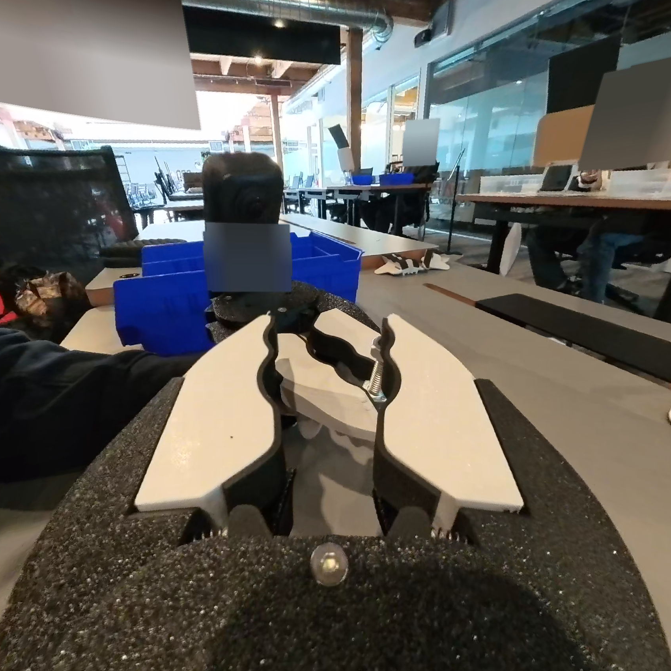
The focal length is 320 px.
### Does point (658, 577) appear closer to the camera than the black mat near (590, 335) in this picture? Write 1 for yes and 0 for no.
1

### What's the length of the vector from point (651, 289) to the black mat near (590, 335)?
302.5 centimeters

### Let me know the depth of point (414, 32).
504.1 centimeters

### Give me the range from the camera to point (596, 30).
337.6 centimeters

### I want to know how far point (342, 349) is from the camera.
18.2 centimeters

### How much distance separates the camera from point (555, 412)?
27.3 centimeters

